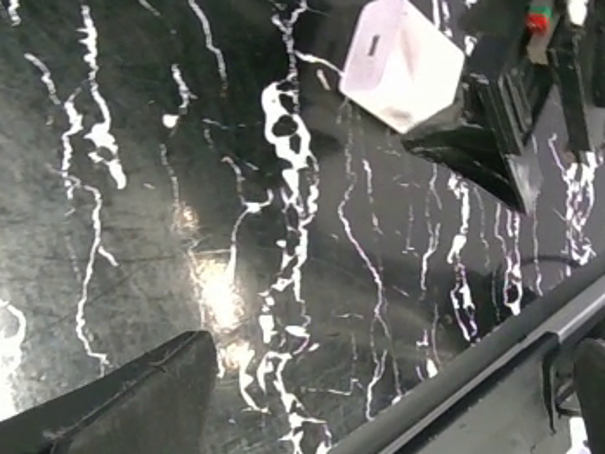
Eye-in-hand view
> Which one is more in the foreground, the spot at pixel (94, 404) or the spot at pixel (103, 82)?
The spot at pixel (94, 404)
> Is the spot at pixel (404, 317) farther from the camera than the spot at pixel (548, 54)? True or false?
True
> Between the spot at pixel (106, 118) and the spot at pixel (377, 227), which is at greater depth?
The spot at pixel (377, 227)
